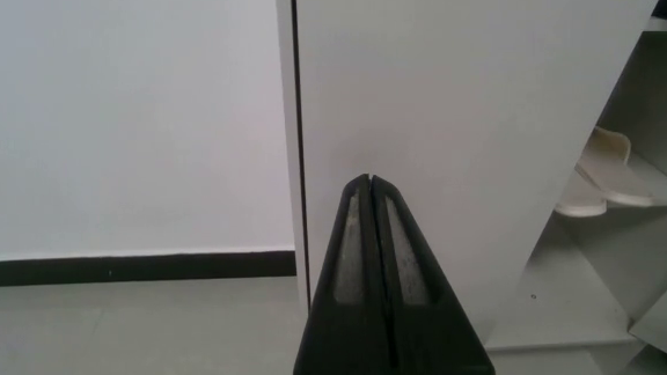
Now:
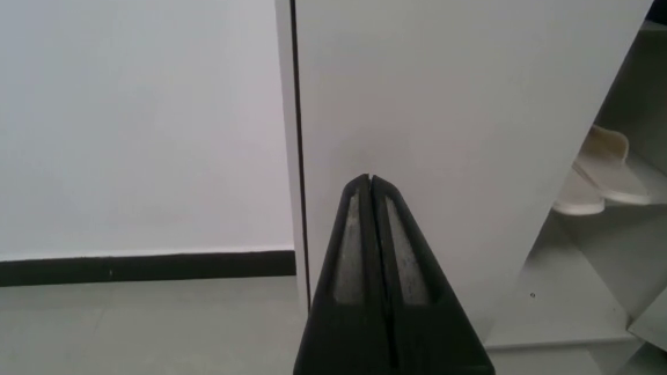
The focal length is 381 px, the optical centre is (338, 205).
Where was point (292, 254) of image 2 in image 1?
[292, 254]
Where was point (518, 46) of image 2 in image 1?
[520, 47]
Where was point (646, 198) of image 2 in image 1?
[648, 200]
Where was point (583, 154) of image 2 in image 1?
[585, 156]
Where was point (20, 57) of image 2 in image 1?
[19, 56]
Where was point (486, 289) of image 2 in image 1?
[487, 291]
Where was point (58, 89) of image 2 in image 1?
[58, 89]
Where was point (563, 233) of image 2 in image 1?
[564, 234]
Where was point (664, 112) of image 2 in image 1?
[666, 113]
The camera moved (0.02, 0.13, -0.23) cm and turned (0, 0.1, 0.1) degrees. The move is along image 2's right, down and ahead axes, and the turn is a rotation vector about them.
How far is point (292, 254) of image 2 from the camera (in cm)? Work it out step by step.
In image 1: (292, 254)
Lens distortion: small
Corrected for the turn = (292, 254) rotated by (0, -0.1, -0.1) degrees = (291, 254)
Parallax in x = 291 - 292 = -1 px, too small to triangulate
Depth ≈ 80.4 cm
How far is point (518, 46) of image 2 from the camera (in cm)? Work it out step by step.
In image 1: (520, 47)
Lens distortion: small
Corrected for the turn = (520, 47) rotated by (0, -0.1, -0.1) degrees = (519, 47)
Parallax in x = 519 - 518 = 1 px, too small to triangulate
Depth ≈ 27.5 cm
